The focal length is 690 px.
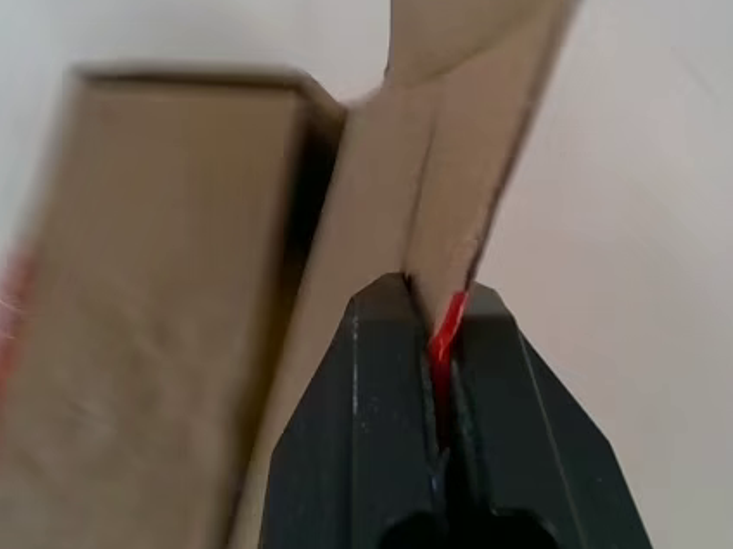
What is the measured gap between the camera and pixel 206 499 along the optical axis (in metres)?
0.13

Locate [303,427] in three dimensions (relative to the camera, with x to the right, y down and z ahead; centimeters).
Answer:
(-0.6, 1.4, 6.4)

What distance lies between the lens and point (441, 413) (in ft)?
0.22

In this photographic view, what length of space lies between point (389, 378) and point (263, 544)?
0.060 ft

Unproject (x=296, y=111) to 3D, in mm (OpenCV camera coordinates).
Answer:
(-15, -35, 147)

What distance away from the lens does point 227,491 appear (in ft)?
0.43

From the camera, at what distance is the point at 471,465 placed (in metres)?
0.06

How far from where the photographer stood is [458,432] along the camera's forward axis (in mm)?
64

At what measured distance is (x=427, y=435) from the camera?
2.45 inches

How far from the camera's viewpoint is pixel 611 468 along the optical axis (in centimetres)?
6.3

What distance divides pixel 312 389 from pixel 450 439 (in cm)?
1.4

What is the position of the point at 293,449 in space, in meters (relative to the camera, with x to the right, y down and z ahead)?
(-0.007, 0.016, 0.062)

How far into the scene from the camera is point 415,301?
3.10 inches

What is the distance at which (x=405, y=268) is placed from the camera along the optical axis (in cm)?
9.0
